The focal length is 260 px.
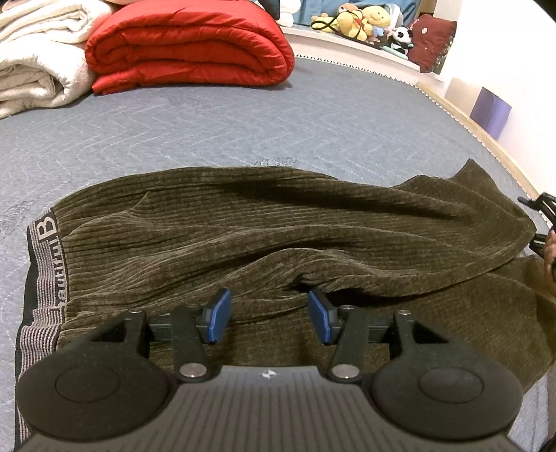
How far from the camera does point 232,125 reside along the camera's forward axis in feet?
1.542

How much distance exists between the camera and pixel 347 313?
97mm

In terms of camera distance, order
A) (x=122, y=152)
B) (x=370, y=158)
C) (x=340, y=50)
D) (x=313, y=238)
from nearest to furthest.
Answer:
1. (x=313, y=238)
2. (x=122, y=152)
3. (x=370, y=158)
4. (x=340, y=50)

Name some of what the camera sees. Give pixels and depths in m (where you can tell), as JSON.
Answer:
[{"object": "grey quilted mattress", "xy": [278, 125], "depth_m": 0.492}, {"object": "folded red quilt", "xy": [187, 45], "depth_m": 0.512}, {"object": "waistband", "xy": [41, 264]}, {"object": "cream blanket", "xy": [35, 58]}, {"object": "pants", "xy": [263, 236], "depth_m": 0.227}]

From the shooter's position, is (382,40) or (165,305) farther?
(382,40)

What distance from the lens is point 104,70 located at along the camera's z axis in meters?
0.514

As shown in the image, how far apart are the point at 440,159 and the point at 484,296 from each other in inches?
16.21

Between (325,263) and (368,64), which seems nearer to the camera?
(325,263)

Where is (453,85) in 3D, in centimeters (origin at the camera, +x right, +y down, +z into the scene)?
(111.9, -87.9, 106.7)

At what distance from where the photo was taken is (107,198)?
0.807 feet

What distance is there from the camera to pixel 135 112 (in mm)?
482

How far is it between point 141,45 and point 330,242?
2.247 feet

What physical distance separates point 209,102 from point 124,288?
0.497 metres

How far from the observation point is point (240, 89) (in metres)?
0.620

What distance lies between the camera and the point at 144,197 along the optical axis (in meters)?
0.259

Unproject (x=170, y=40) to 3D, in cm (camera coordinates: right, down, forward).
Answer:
(-25.6, -48.3, 48.1)

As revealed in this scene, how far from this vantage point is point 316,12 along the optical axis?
1257 millimetres

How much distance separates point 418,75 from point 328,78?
0.741 metres
